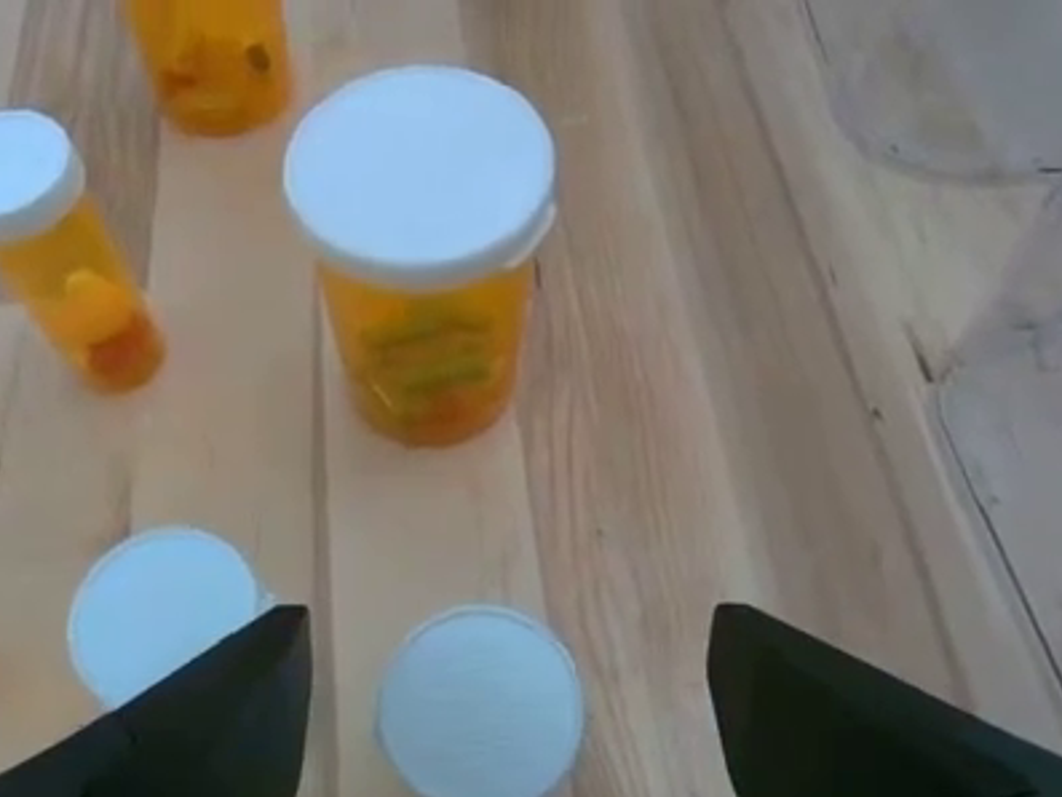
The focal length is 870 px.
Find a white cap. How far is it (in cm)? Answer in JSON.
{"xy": [477, 726], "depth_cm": 11.2}
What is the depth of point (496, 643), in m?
0.116
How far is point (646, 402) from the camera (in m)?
0.198
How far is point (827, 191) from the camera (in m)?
0.222
